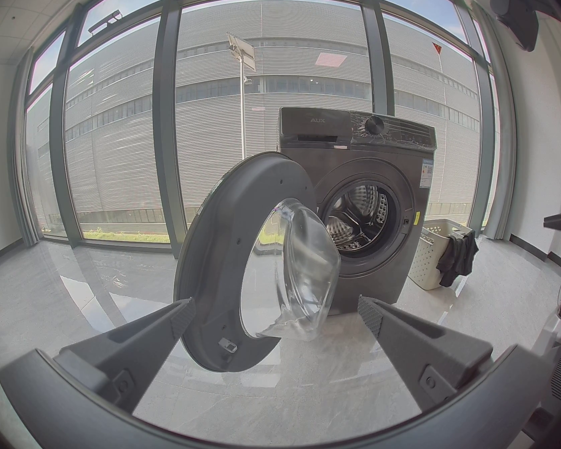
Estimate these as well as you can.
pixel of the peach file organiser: peach file organiser not visible
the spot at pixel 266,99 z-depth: 93.4 cm
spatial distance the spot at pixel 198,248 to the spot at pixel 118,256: 159.3 cm
